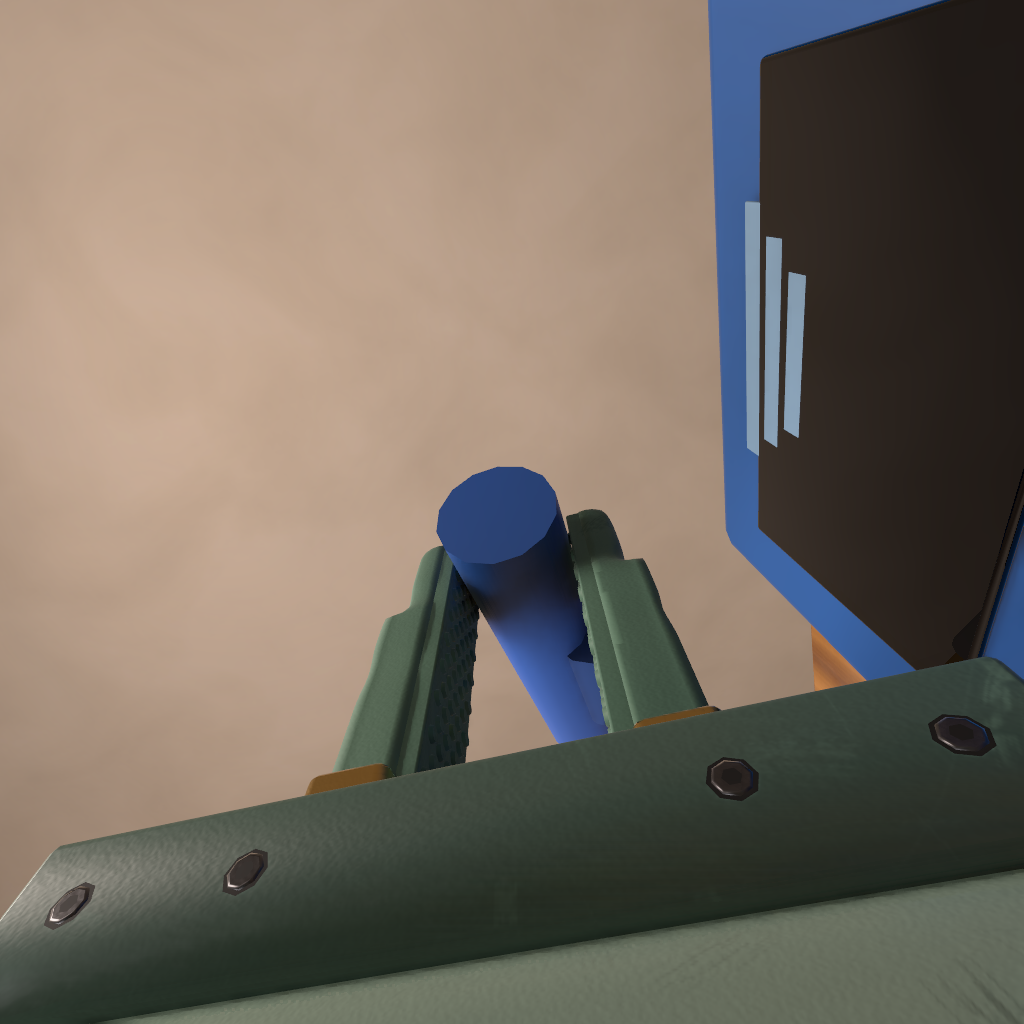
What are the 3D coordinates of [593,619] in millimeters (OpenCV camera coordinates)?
(15, 20, 104)

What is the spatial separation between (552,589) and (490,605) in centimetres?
1.5

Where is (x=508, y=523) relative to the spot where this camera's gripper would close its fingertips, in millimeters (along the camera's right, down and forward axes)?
(-3, -10, -28)

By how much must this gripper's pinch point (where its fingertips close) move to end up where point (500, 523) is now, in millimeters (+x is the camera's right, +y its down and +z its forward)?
(-5, -10, -27)

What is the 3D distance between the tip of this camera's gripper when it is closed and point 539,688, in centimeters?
4.4

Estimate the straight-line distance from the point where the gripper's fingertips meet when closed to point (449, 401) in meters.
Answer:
1.112

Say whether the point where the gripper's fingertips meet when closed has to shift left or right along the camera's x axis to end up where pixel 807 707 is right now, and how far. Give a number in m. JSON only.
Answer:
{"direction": "right", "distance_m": 0.028}

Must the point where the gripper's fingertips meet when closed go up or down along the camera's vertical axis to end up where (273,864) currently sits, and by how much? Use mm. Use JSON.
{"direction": "down", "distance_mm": 24}

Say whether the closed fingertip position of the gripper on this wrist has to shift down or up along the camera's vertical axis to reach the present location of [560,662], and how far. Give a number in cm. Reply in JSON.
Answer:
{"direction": "down", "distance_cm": 2.8}

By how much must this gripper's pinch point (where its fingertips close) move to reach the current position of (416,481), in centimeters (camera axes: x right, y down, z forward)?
(-21.7, -8.1, 112.7)

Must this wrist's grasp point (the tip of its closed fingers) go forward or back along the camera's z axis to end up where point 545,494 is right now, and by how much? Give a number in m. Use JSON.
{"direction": "back", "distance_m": 0.025}

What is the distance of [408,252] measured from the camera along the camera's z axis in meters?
1.108

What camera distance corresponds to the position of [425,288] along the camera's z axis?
113.7cm

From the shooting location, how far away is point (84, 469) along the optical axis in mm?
1150

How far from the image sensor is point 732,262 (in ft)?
0.749

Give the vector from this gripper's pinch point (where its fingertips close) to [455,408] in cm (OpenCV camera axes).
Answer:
(-12.5, -23.7, 108.3)

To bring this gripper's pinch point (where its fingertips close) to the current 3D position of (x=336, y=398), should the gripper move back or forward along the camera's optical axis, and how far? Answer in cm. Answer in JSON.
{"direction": "forward", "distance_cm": 103.2}

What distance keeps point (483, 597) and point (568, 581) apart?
0.021 m

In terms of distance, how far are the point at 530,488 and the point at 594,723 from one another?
0.105 metres

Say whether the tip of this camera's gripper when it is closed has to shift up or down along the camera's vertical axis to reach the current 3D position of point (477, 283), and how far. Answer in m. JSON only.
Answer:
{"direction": "up", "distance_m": 0.473}
